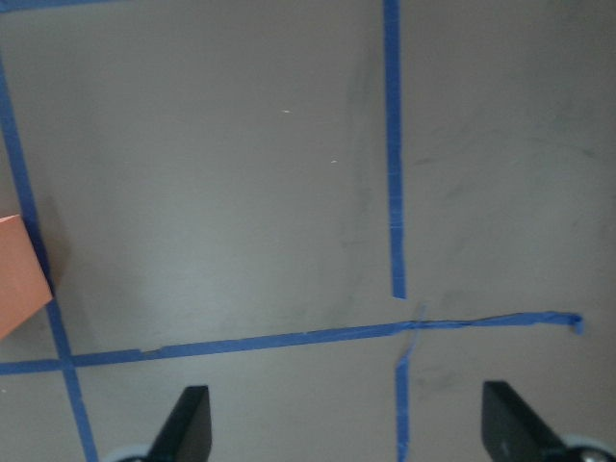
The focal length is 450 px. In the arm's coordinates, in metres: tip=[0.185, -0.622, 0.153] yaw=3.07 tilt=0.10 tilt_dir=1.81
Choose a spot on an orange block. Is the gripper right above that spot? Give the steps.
Orange block: pixel (24, 289)
Spot straight below the gripper: (321, 271)
Offset right in the picture ≈ -0.191 m
Offset up in the picture ≈ 0.001 m
Picture right, in the arm's axes = (cos(yaw), sin(yaw)) = (cos(3.07), sin(3.07)) = (-0.997, 0.072)
Picture up, in the arm's axes = (-sin(yaw), cos(yaw)) = (-0.072, -0.997)
Move = offset right × picture right + offset up × picture up = -0.191 × (-0.997, 0.072) + 0.001 × (-0.072, -0.997) = (0.190, -0.015) m
New position = tip + move = (0.185, -0.622) + (0.190, -0.015) = (0.375, -0.637) m
Distance to move = √(0.190² + (-0.015)²) = 0.191 m
Lined up (within 0.02 m)? 0.191 ≥ 0.02, so no
